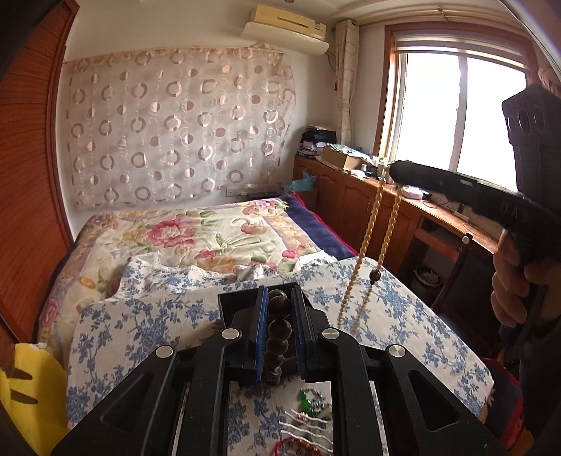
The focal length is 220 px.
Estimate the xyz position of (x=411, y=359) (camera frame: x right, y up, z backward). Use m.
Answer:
(0.047, -0.043, -0.058)

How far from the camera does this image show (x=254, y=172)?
212.3 centimetres

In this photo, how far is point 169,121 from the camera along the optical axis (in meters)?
1.507

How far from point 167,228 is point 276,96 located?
163.5 cm

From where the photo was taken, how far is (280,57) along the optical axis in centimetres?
158.6

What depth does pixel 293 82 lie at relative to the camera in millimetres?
1790

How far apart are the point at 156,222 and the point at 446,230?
182.3 cm

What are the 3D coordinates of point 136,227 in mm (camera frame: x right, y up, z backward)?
(-828, 68, -1049)

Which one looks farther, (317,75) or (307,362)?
(317,75)

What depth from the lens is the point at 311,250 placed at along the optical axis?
41.71 inches

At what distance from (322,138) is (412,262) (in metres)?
1.471

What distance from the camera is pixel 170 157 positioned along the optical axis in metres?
1.674

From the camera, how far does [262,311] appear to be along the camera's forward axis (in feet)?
0.320

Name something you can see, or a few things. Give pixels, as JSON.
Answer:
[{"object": "black box", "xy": [231, 309]}]

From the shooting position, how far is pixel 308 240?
114.9 cm

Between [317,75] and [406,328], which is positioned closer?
[406,328]

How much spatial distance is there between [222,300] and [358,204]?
1529mm

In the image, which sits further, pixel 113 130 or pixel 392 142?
pixel 392 142
